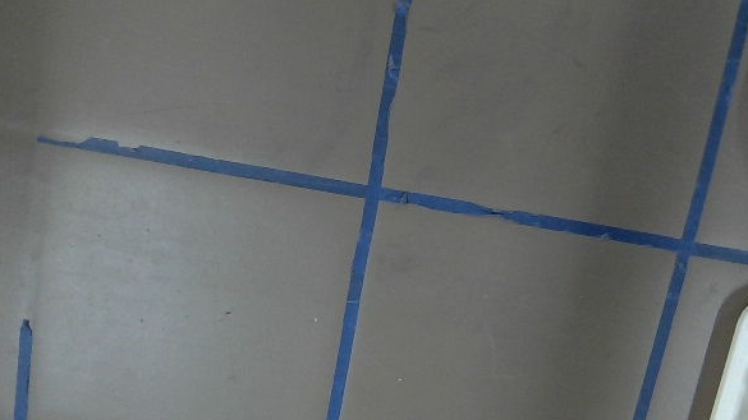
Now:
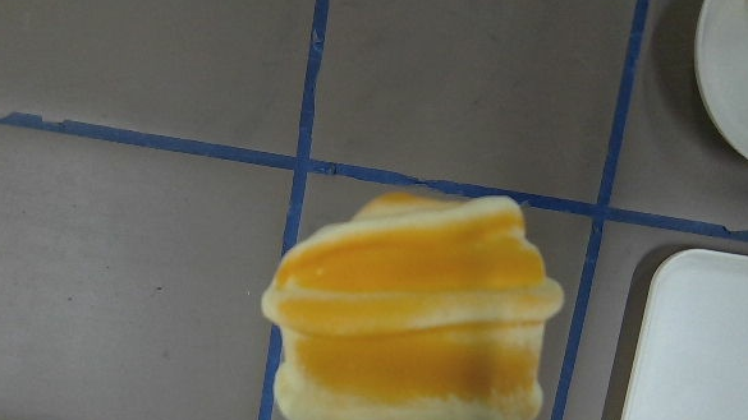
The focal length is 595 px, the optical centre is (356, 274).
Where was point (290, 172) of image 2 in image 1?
[362, 201]
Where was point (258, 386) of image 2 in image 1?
[322, 412]
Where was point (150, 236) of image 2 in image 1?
[220, 262]
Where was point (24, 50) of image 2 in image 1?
[103, 76]
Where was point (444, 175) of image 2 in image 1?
[520, 206]
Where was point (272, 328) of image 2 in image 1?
[339, 354]
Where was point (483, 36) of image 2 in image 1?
[568, 62]
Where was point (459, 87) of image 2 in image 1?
[540, 115]
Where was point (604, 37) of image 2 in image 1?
[698, 63]
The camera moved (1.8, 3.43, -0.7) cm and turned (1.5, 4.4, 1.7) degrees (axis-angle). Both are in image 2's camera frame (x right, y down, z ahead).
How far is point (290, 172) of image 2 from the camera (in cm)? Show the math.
In image 1: (362, 201)
Lens distortion: small
Without the rotation = (362, 201) rotated by (-1.5, -4.4, -1.7) degrees = (314, 217)
Parallax in y = 217 - 172 = 45 px
Pixels from centre = 217 - 274 = -57 px
Depth = (focal length · move down - pixels from centre · move ahead) / parallax = (595 · 3.43 - (-57) · (-0.7)) / 45 = (2040.85 - 39.9) / 45 = 2000.95 / 45 = 44.5 cm
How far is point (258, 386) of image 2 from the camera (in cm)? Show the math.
In image 1: (322, 412)
Lens distortion: small
Without the rotation = (322, 412) rotated by (-1.5, -4.4, -1.7) degrees = (280, 431)
Parallax in y = 431 - 386 = 45 px
Pixels from centre = 431 - 274 = 157 px
Depth = (focal length · move down - pixels from centre · move ahead) / parallax = (595 · 3.43 - 157 · (-0.7)) / 45 = (2040.85 - (-109.9)) / 45 = 2150.75 / 45 = 47.8 cm
